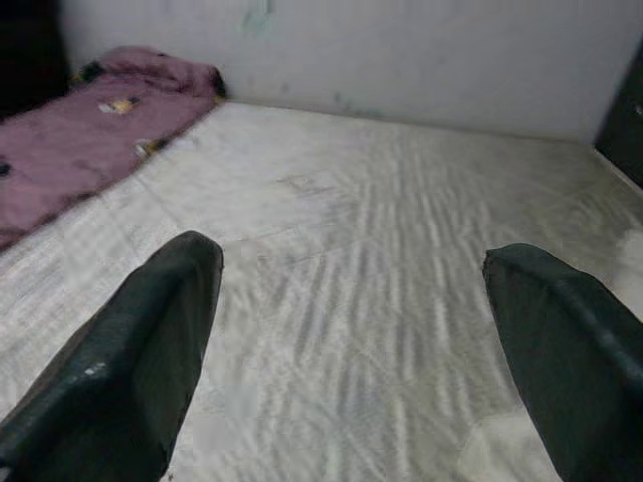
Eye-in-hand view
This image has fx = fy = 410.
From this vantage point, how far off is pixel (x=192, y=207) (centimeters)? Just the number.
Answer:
81.5
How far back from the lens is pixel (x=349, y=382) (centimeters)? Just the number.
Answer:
50.5
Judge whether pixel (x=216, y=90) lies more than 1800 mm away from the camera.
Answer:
No.
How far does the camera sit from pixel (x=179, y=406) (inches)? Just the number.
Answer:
3.0
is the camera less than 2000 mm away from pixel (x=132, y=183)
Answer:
Yes.
